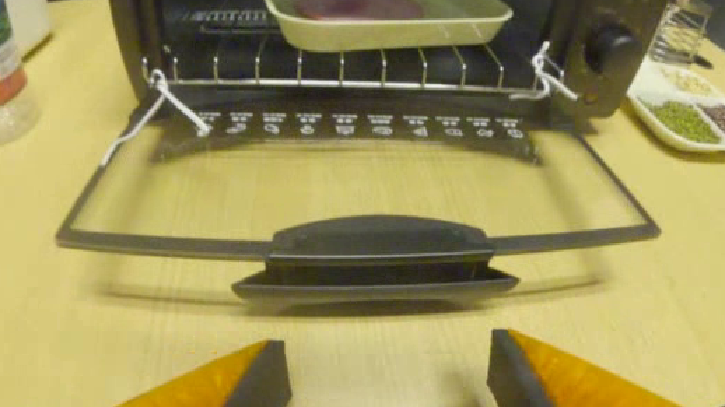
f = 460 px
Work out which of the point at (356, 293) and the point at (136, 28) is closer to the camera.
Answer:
The point at (356, 293)
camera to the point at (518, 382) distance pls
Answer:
~11.7 centimeters
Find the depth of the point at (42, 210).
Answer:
~23.6 centimeters
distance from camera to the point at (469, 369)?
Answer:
~17.8 centimeters
